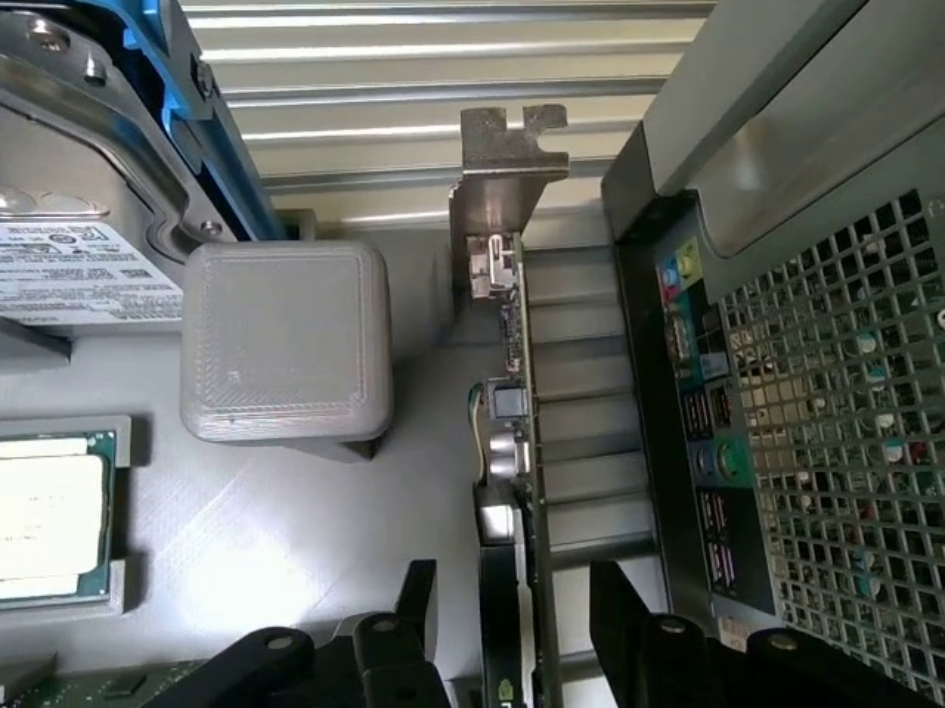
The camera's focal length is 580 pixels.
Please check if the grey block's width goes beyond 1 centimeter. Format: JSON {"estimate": true}
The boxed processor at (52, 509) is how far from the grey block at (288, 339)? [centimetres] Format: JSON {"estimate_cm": 16.2}
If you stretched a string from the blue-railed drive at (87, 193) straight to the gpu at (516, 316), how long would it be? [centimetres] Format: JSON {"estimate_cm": 9.3}
